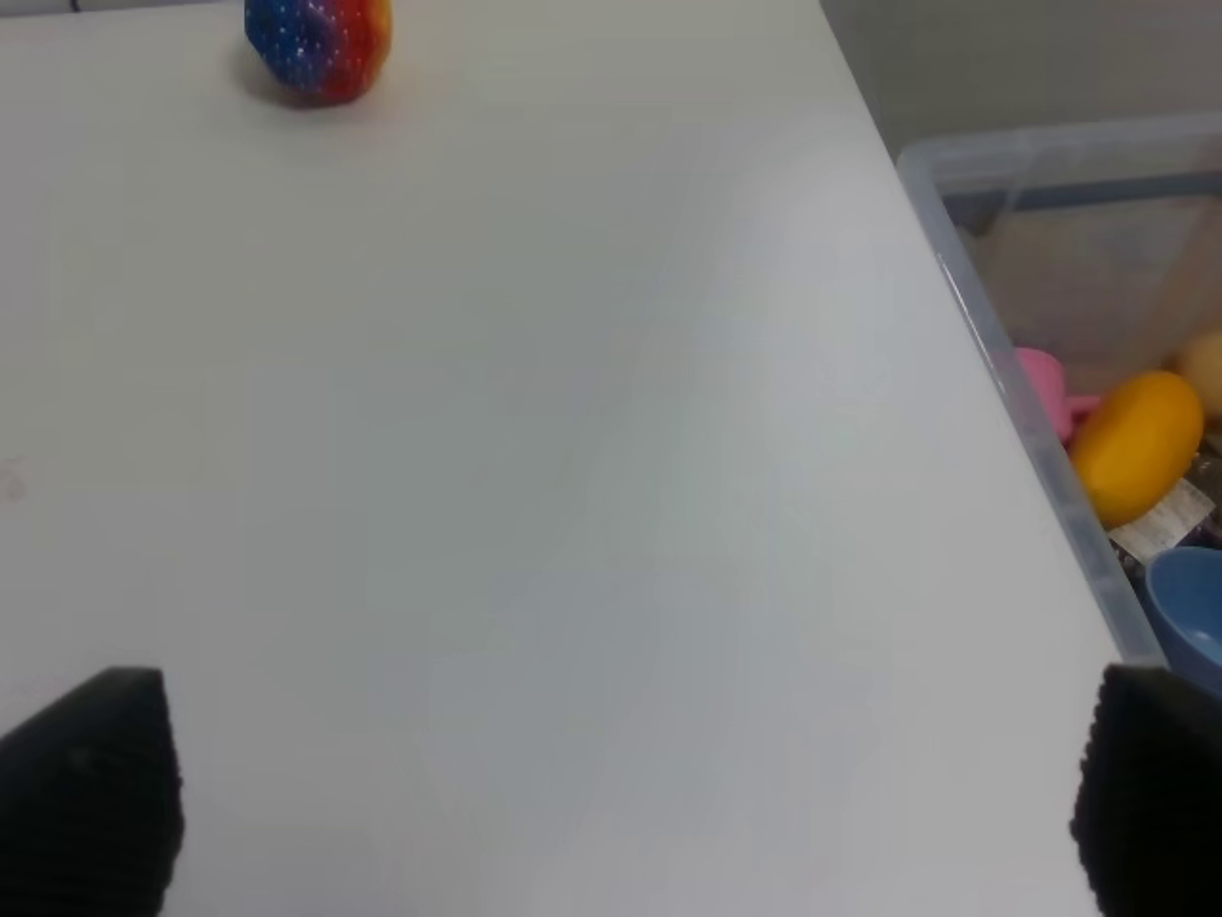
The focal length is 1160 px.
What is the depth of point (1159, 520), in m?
0.66
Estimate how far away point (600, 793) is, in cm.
37.7
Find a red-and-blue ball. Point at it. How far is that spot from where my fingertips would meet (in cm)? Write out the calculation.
Where the fingertips would meet: at (639, 749), depth: about 12.0 cm
Red-and-blue ball: at (319, 46), depth: about 52.0 cm
Ahead = object depth - fingertip depth = 52.0 - 12.0 = 40.0 cm
Right of the fingertips: about -13.3 cm
Down from the fingertips: about -21.3 cm
Straight-line distance = sqrt(ahead^2 + right^2 + down^2) = sqrt(40.0^2 + (-13.3)^2 + (-21.3)^2) = 47.2 cm
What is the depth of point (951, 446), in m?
0.47
